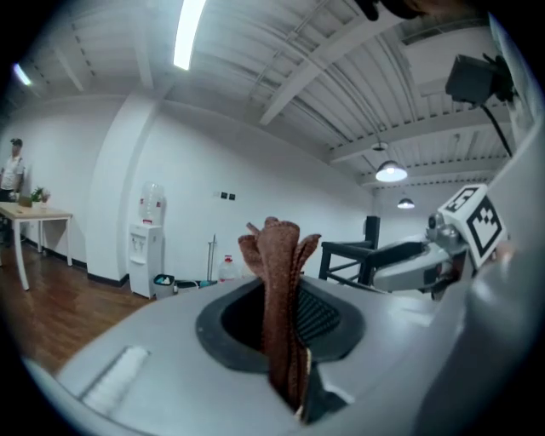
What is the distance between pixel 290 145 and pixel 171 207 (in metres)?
2.155

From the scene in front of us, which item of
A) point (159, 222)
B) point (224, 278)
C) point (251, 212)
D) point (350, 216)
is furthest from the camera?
point (350, 216)

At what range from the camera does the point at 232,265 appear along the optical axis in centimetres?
157.7

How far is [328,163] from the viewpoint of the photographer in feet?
8.930

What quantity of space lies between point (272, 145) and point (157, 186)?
1.793m

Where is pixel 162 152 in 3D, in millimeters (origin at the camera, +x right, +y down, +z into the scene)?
(-1439, -786, 1259)

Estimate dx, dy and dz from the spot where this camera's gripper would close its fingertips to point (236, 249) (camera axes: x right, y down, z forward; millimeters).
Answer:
(-542, 464, 1645)

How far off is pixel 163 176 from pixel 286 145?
200.6cm

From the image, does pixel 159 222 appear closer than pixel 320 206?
Yes

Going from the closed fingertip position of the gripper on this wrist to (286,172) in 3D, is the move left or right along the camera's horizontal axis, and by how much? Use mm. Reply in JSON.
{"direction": "right", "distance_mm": 215}

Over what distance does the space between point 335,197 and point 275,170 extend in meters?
1.701

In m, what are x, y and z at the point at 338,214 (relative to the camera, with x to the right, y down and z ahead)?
(1.571, 0.033, 2.940)

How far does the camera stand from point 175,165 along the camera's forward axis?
4.480ft

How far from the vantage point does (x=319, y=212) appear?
2596 millimetres

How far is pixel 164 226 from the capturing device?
1.307m

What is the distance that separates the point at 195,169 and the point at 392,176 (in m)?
2.828

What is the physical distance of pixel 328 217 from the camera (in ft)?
8.963

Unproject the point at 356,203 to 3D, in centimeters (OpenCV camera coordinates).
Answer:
(244.3, -28.8, 343.2)

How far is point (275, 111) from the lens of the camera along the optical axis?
1.577m

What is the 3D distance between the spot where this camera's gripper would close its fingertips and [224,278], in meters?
1.708

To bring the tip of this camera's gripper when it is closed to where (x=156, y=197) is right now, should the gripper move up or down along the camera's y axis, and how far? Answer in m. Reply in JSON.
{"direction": "up", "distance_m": 0.221}

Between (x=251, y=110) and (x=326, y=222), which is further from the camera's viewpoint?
(x=326, y=222)

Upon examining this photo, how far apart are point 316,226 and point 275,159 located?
1.524m

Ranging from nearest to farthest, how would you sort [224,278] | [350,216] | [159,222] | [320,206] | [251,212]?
1. [159,222]
2. [224,278]
3. [251,212]
4. [320,206]
5. [350,216]

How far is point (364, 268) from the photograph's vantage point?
1.239 metres

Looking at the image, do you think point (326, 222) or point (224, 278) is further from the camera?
point (326, 222)

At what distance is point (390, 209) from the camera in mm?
3666
